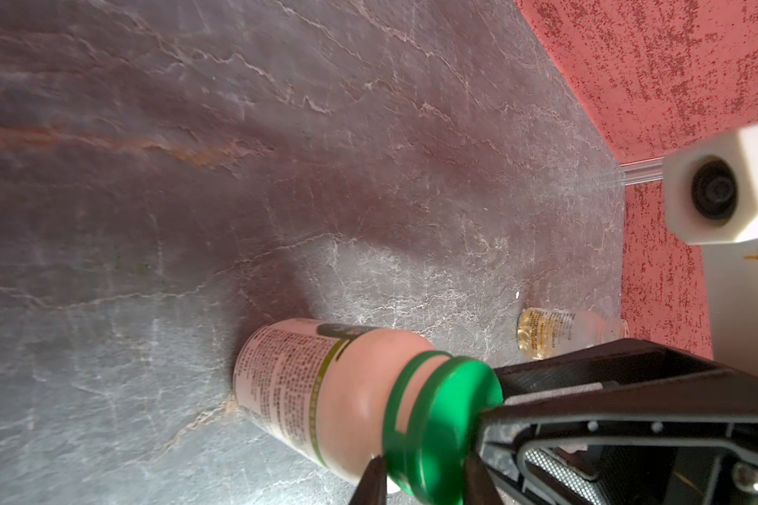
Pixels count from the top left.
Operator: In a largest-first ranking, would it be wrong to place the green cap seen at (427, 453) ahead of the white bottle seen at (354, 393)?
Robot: yes
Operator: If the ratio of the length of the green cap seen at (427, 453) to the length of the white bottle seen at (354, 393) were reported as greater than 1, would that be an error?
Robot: yes
